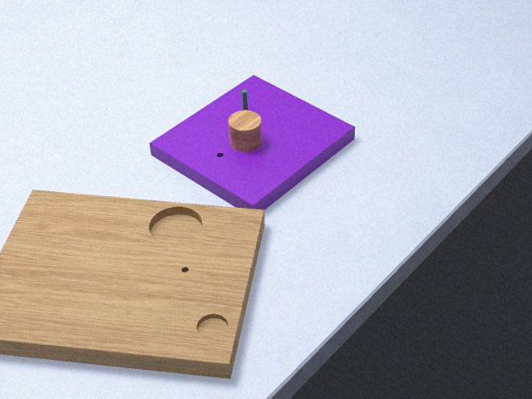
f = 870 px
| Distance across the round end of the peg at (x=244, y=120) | 3.1 centimeters |
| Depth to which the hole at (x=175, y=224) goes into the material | 1.0 centimeters |
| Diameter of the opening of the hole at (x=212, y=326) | 2.4 centimeters |
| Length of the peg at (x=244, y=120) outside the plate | 2.6 centimeters |
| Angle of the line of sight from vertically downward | 47° |
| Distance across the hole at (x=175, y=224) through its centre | 4.6 centimeters |
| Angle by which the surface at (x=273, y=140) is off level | 0° |
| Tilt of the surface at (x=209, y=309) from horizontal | 1° |
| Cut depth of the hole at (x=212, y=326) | 0.5 centimeters |
